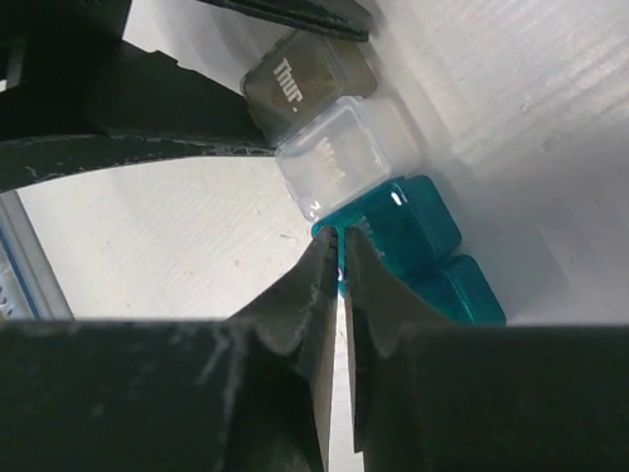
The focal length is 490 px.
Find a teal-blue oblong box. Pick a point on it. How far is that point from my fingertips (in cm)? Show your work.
Where the fingertips would meet: pixel (341, 237), depth: about 14.9 cm
Teal-blue oblong box: pixel (403, 216), depth: about 14.4 cm
Forward = object depth - fingertip depth = 14.4 - 14.9 = -0.5 cm
Right of the fingertips: about 1.8 cm
Down from the fingertips: about -0.7 cm
Straight-line distance = sqrt(forward^2 + right^2 + down^2) = sqrt((-0.5)^2 + 1.8^2 + (-0.7)^2) = 2.0 cm
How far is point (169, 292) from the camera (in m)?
0.26
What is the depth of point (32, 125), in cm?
12.8
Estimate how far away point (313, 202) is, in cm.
16.2
